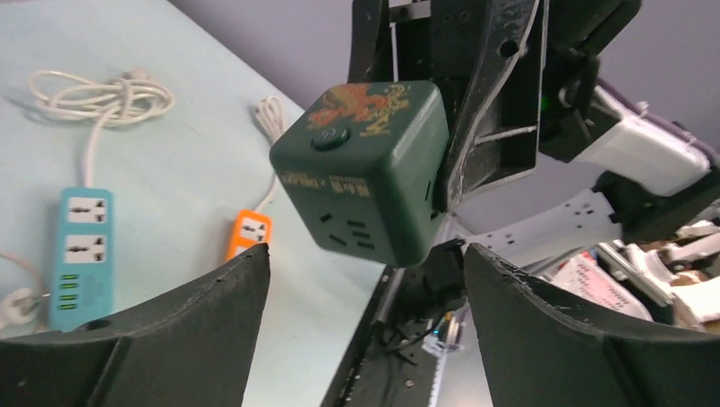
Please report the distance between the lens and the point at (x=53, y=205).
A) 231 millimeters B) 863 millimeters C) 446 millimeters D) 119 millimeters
C)
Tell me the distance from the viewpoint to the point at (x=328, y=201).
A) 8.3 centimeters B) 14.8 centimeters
B)
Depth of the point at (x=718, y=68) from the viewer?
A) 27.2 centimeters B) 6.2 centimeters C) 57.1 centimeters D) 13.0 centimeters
C)
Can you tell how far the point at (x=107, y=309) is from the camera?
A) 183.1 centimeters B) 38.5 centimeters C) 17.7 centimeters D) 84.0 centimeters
B)
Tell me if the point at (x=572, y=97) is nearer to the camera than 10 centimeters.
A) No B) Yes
A)
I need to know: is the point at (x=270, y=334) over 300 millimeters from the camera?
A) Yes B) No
A)
